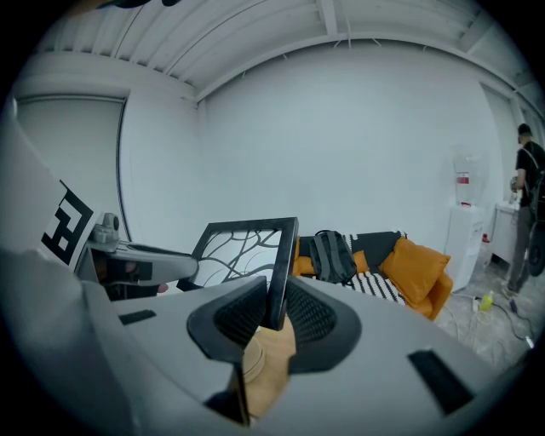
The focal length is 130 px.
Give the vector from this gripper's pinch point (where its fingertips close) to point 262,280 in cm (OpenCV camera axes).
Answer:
(-0.4, 0.1, -0.7)

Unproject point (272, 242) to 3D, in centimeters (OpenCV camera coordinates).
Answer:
(-0.4, 2.8, 13.3)

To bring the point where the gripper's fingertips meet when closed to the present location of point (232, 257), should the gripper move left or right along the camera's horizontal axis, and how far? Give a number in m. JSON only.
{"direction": "left", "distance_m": 0.042}

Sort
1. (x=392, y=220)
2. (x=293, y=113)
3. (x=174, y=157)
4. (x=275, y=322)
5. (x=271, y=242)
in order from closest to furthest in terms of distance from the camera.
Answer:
1. (x=275, y=322)
2. (x=271, y=242)
3. (x=392, y=220)
4. (x=293, y=113)
5. (x=174, y=157)

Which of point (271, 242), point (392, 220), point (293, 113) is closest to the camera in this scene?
point (271, 242)

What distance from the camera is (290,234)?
5.14 inches

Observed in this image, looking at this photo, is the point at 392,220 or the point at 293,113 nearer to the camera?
the point at 392,220

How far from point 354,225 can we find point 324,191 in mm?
418

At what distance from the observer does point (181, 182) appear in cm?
130.3

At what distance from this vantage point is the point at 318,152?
3.489 ft

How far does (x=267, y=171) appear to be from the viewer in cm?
128.3

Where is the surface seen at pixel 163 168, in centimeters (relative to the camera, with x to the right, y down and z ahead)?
(-123.5, -52.4, 109.9)

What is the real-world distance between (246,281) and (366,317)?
84 mm

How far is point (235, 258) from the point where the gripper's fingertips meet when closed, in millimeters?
47

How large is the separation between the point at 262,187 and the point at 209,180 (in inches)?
33.23

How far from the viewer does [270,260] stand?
0.123 m

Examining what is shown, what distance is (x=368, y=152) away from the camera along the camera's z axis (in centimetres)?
89.9

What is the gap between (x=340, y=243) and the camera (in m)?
1.010

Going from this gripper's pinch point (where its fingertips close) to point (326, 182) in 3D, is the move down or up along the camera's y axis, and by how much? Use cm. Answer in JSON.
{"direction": "up", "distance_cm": 35.1}

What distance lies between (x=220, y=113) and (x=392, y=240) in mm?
2429

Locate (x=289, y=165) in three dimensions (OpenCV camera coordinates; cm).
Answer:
(13.6, -48.5, 118.8)

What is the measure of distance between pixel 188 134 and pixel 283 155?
4.388 feet

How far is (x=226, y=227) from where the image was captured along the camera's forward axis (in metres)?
0.162

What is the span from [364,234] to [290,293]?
122.2cm

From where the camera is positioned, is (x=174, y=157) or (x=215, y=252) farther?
(x=174, y=157)

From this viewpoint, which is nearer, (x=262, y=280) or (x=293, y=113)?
(x=262, y=280)

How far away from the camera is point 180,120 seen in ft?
3.961
